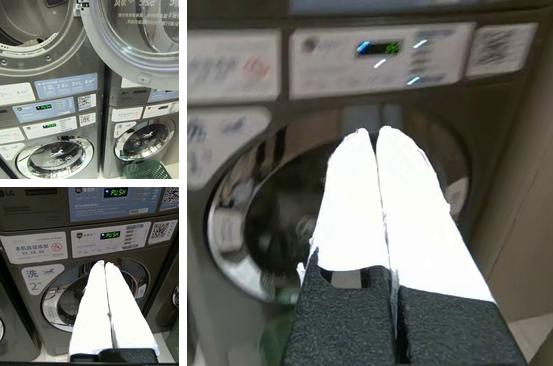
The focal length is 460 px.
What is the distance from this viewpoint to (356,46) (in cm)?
65.0

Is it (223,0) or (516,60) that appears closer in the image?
(223,0)

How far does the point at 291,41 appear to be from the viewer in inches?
24.39

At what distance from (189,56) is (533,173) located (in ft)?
2.31

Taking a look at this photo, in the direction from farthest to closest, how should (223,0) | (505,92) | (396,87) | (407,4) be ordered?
(505,92)
(396,87)
(407,4)
(223,0)

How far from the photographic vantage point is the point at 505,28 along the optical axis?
71.7 cm

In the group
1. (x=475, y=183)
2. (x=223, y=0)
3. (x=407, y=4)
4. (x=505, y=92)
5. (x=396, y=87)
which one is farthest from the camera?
(x=475, y=183)

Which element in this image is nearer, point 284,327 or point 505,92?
point 505,92

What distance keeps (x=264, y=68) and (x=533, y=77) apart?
477mm

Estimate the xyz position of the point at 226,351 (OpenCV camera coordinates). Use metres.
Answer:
(-0.357, 0.415, 1.126)

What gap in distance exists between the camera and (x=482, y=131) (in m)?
0.86

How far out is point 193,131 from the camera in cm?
67.7

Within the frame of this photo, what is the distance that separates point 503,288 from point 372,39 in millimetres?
855

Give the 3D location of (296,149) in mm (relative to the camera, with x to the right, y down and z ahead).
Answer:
(-125, -57, 761)

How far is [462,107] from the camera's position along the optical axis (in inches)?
31.65

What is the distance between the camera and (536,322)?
1.46 metres

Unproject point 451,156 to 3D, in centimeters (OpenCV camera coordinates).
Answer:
(15.2, -5.1, 88.8)

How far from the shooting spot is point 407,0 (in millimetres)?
626

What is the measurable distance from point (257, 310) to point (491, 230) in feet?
1.86

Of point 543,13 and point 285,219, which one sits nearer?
point 543,13

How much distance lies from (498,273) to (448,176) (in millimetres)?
411

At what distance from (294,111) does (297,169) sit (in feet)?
0.42

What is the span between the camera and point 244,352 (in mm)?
1152
